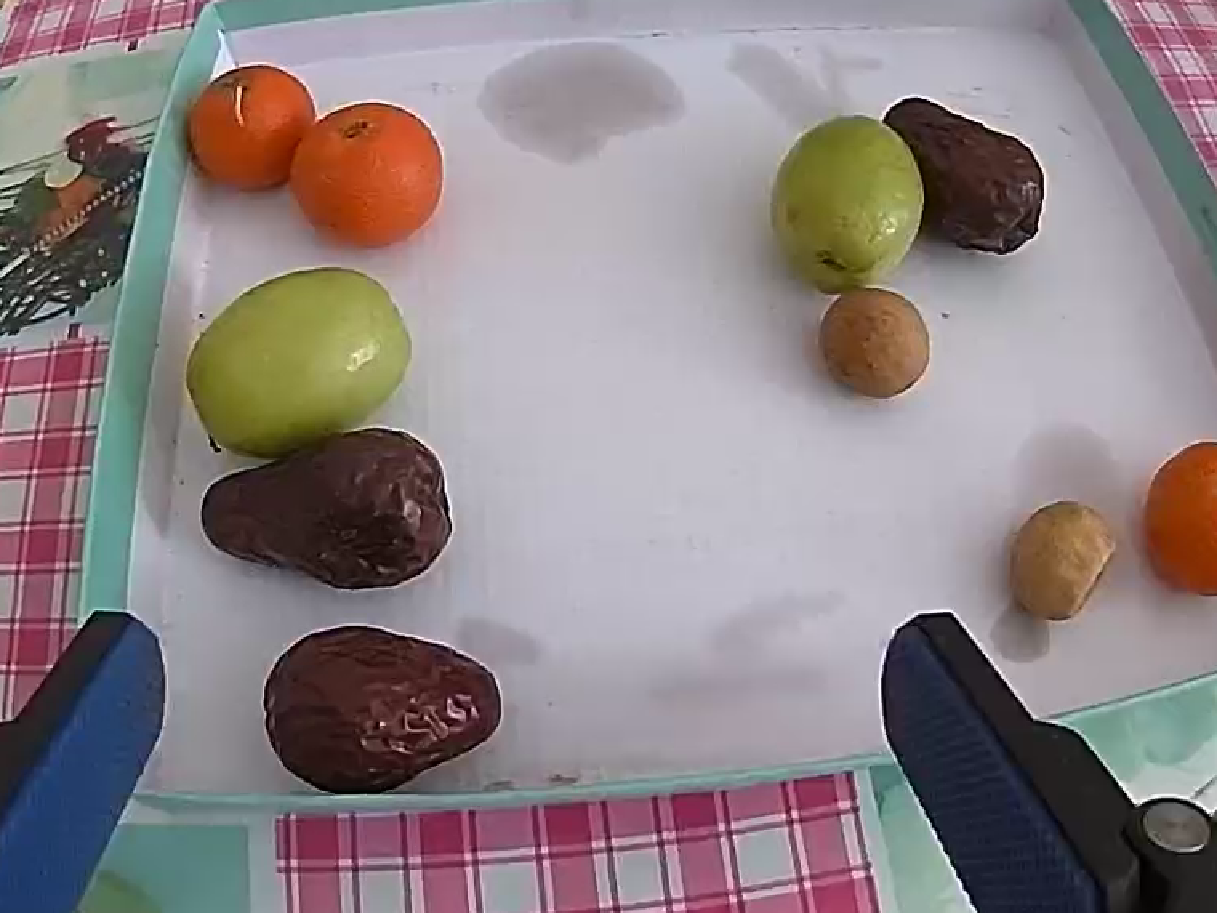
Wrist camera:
Q: Moving the green fruit @ (311, 349) the least distance sideways to touch a side border, which border, left or right, would it touch?
A: left
Q: If someone accidentally deleted half the image and the orange @ (364, 176) vanished, which half went, right or left?
A: left
Q: With columns numbered from the right edge, is the column shift that would bring the orange @ (364, 176) to the centre negative or positive?
A: negative
Q: If this image were a map with north pointing up, which of the green fruit @ (311, 349) or the orange @ (364, 176) would lie further north?
A: the orange
